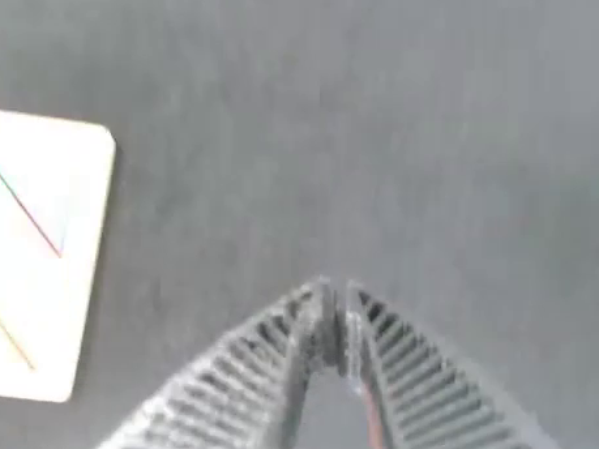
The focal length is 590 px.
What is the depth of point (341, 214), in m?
0.296
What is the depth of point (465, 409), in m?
0.092
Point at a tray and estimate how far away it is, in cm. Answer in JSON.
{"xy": [43, 153], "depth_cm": 27.8}
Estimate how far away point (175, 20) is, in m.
0.295
